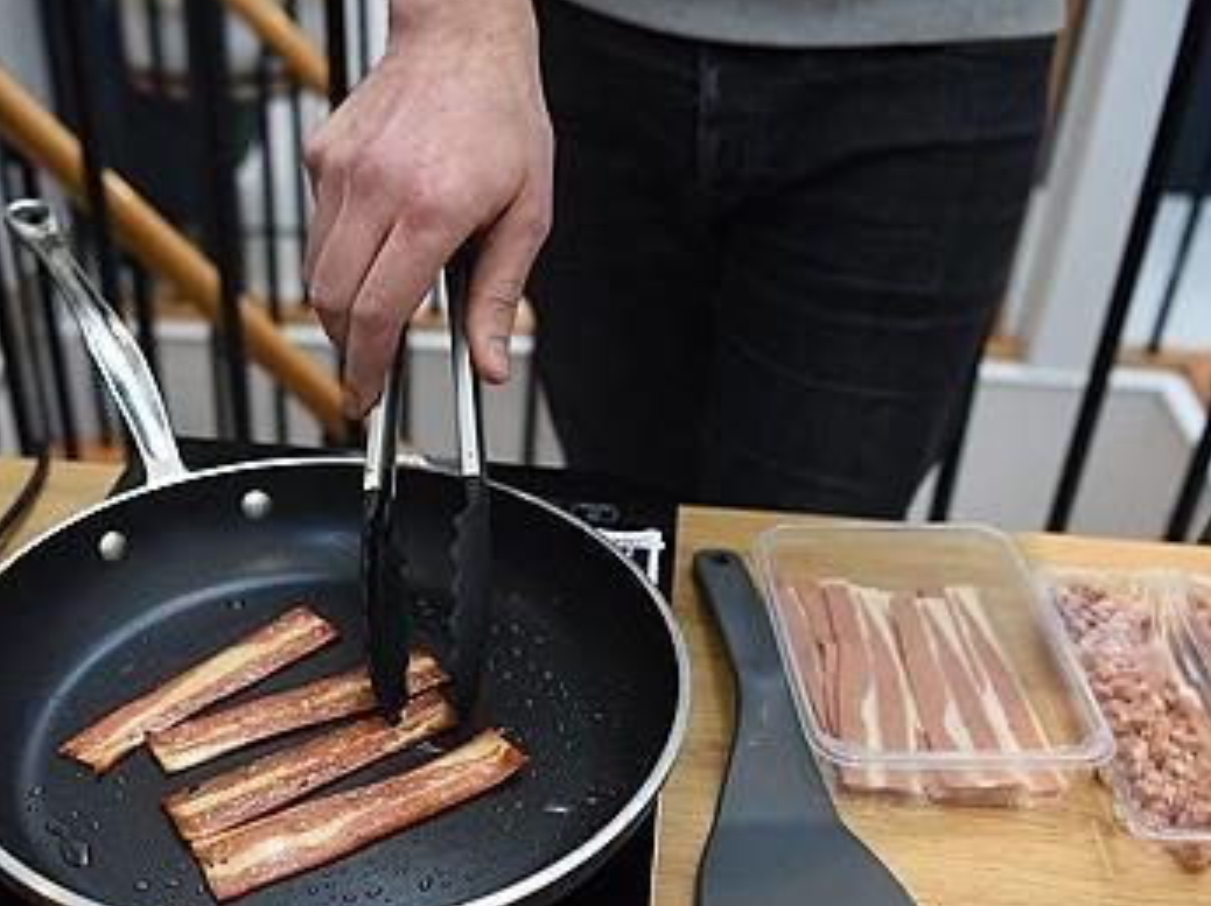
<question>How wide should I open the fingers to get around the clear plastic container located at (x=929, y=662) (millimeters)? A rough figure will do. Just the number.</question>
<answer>129</answer>
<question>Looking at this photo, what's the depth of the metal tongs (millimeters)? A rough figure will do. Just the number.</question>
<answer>876</answer>
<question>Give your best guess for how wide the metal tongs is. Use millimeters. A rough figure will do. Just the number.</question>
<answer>49</answer>
